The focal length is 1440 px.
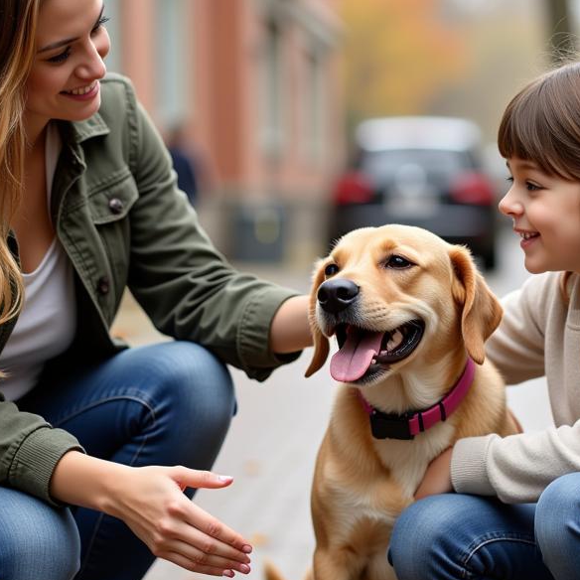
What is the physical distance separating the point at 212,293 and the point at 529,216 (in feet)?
3.28

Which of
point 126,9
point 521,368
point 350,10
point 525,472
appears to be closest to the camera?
point 525,472

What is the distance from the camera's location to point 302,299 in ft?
11.7

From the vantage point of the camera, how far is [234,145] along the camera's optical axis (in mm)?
22431

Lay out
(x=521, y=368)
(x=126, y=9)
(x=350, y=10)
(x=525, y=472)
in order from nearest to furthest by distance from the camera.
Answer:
(x=525, y=472) → (x=521, y=368) → (x=126, y=9) → (x=350, y=10)

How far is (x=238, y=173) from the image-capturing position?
2246cm

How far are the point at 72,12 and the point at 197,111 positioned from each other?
60.4ft

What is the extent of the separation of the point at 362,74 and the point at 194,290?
184ft

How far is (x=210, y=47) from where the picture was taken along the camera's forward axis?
73.7 feet

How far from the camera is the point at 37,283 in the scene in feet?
11.3

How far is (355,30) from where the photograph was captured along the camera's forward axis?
58495mm

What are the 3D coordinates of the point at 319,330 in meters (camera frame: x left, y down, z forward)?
(-0.07, 0.09, 3.29)

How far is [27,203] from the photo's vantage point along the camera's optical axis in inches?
137

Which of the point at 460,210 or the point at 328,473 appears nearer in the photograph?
the point at 328,473

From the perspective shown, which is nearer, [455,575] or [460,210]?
[455,575]

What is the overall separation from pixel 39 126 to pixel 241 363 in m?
0.77

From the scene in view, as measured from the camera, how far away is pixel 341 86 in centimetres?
5845

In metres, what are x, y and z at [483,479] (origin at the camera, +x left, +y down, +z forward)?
(-0.42, 0.41, 3.10)

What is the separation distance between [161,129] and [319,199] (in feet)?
44.6

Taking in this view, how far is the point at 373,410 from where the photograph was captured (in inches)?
131

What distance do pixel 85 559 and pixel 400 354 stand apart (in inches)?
37.0

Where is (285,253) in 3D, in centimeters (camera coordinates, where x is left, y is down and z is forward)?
(7, -56, 2236)

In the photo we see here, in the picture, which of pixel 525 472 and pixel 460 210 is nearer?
pixel 525 472
